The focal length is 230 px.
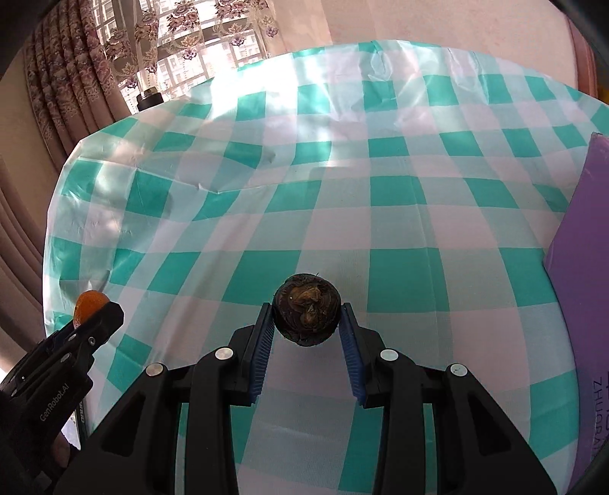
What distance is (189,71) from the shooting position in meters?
0.854

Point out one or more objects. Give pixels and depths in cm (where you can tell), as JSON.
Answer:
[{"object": "dark brown fruit", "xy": [307, 315], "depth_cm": 10.7}, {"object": "purple box", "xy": [582, 244]}]

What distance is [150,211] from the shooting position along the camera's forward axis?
266 millimetres

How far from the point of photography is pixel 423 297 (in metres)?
0.140

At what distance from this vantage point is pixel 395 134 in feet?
1.011

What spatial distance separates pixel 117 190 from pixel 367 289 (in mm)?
316

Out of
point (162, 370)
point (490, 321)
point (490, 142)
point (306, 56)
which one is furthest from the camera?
point (306, 56)

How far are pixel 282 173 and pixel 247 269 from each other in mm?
167

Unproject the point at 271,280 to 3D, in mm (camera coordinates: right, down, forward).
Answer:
(-27, 22, 183)

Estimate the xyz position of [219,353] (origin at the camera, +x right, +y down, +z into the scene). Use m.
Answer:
(-0.031, 0.036, 0.073)

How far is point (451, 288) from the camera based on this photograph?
138mm

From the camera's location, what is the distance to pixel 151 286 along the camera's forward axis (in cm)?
21.5

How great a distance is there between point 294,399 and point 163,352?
11.8cm

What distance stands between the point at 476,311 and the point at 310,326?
0.110 m

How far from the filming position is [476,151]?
240mm

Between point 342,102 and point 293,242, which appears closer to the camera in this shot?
point 293,242

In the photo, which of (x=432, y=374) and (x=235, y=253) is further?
(x=235, y=253)

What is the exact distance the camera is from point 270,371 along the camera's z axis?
0.132 meters
